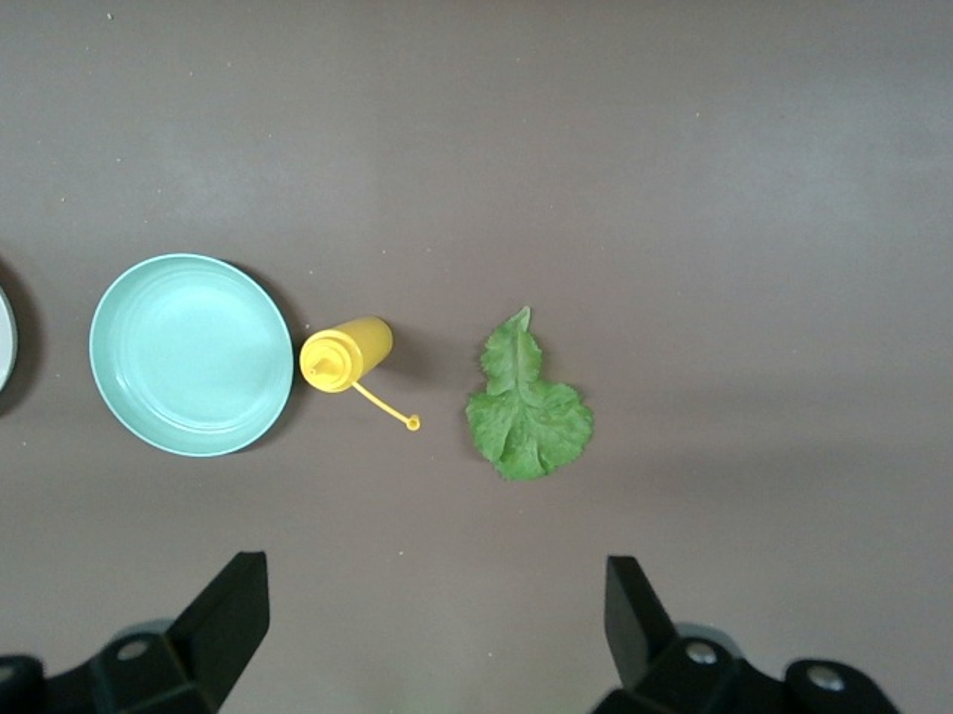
Q1. An arm moving in from the image's right side grabs the first object it reaches horizontally. Which is it, the green lettuce leaf or the yellow squeeze bottle at x=343, y=353?
A1. the green lettuce leaf

Q2. In a mirror-image copy of this picture, where would the green lettuce leaf be relative to the yellow squeeze bottle at x=343, y=353: left or right?
A2. left

